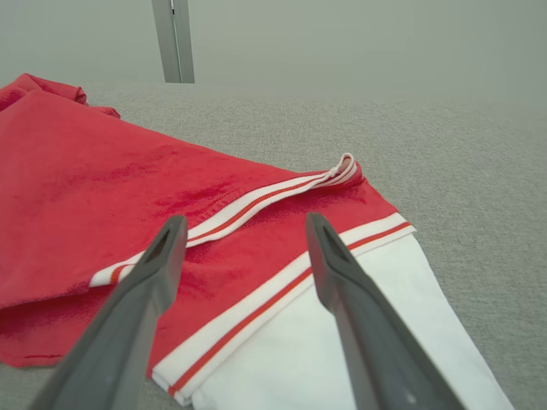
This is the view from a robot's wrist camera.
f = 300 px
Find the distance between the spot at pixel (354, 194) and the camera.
208mm
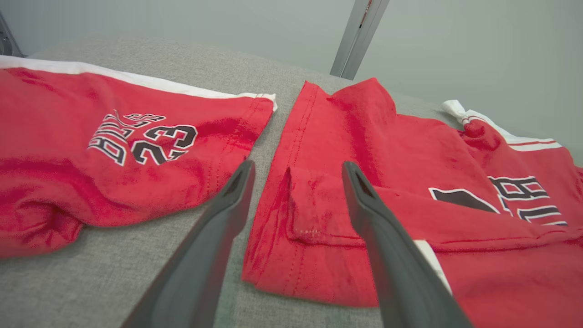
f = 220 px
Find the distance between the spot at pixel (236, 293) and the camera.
107mm
